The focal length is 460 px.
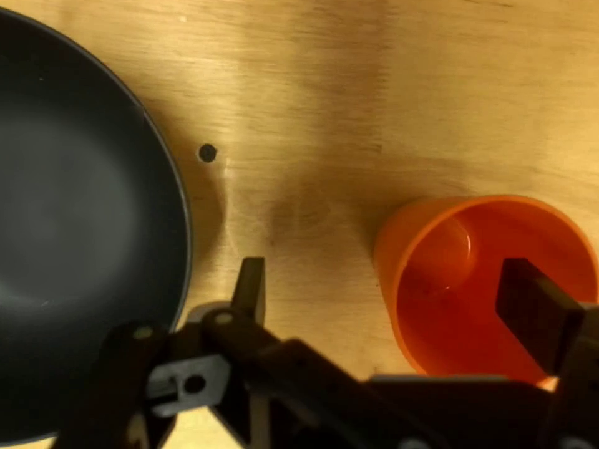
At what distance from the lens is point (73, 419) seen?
8.3 centimetres

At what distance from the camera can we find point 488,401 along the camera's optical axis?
3.51 inches

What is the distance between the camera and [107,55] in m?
0.23

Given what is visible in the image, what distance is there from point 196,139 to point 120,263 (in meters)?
0.08

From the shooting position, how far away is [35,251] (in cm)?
24.0

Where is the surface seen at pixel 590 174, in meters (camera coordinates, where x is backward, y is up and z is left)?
(-0.245, 0.027, -0.156)

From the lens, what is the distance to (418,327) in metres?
0.22

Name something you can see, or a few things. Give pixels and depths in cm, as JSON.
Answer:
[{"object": "bowl", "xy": [42, 212], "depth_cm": 23.7}, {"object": "cup", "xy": [454, 312], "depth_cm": 23.2}]

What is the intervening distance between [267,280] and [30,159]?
136mm

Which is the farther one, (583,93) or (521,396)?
(583,93)

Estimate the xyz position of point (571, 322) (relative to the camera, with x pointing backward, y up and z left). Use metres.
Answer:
(-0.124, -0.027, -0.074)

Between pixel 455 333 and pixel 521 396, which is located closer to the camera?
pixel 521 396

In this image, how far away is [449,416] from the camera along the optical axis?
8.5cm

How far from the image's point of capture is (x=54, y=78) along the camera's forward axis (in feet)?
0.66

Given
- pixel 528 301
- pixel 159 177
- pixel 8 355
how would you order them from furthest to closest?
1. pixel 8 355
2. pixel 159 177
3. pixel 528 301

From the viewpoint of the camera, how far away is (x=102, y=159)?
0.764 feet

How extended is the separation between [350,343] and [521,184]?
0.418 feet

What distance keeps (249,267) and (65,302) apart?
150 millimetres
